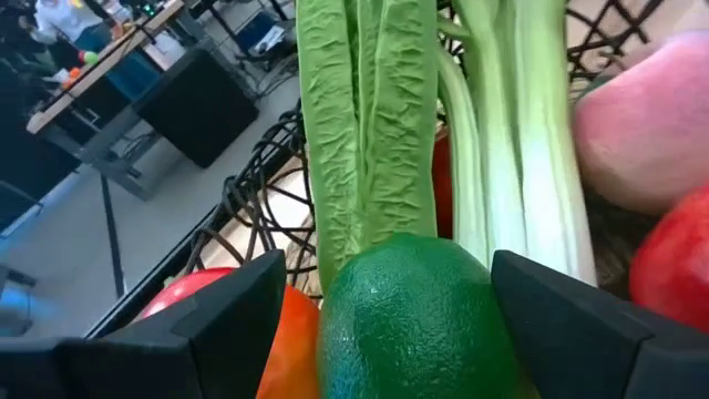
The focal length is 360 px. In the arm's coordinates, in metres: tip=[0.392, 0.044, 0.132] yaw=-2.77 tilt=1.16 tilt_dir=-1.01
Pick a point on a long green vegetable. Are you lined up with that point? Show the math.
Long green vegetable: at (366, 123)
Spot straight below the gripper: (393, 269)
Gap right in the picture ≈ -0.006 m
Gap up in the picture ≈ 0.080 m
Picture right, in the arm's axes = (cos(yaw), sin(yaw)) = (cos(-2.77), sin(-2.77)) = (-0.932, -0.363)
Picture up, in the arm's axes = (-sin(yaw), cos(yaw)) = (0.363, -0.932)
Move = gap right × picture right + gap up × picture up = -0.006 × (-0.932, -0.363) + 0.080 × (0.363, -0.932) = (0.035, -0.072) m
New position = tip + move = (0.392, 0.044) + (0.035, -0.072) = (0.427, -0.028) m
Length of the move = √(0.035² + (-0.072)²) = 0.080 m
Lined up (within 0.02 m)? 0.080 ≥ 0.02, so no
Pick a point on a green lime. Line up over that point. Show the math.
Green lime: at (415, 323)
Spot straight below the gripper: (393, 269)
Gap right in the picture ≈ 0.005 m
Gap up in the picture ≈ -0.017 m
Picture right, in the arm's axes = (cos(yaw), sin(yaw)) = (cos(-2.77), sin(-2.77)) = (-0.932, -0.363)
Picture up, in the arm's axes = (-sin(yaw), cos(yaw)) = (0.363, -0.932)
Move = gap right × picture right + gap up × picture up = 0.005 × (-0.932, -0.363) + (-0.017) × (0.363, -0.932) = (-0.011, 0.014) m
New position = tip + move = (0.392, 0.044) + (-0.011, 0.014) = (0.381, 0.058) m
Length of the move = √((-0.011)² + 0.014²) = 0.018 m
Lined up already (within 0.02 m)? 0.018 < 0.02, so yes
